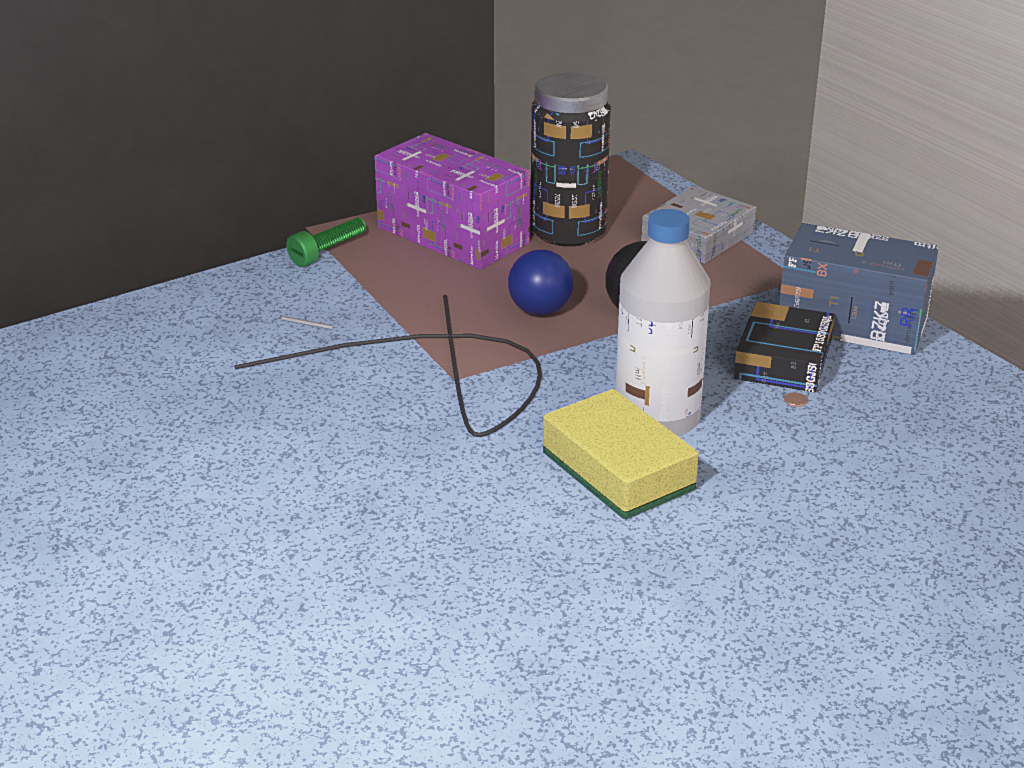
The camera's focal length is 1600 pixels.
Query: Tell me the distance from the camera to the box at [453, 200].
Result: around 1.44 m
Query: What's the depth of the coin at [795, 399] in this frame?
Result: around 1.27 m
Query: What is the depth value of the spot at pixel [724, 213]?
Result: around 1.49 m
Query: closer one? the spot at pixel [524, 161] / the spot at pixel [272, 559]
Result: the spot at pixel [272, 559]
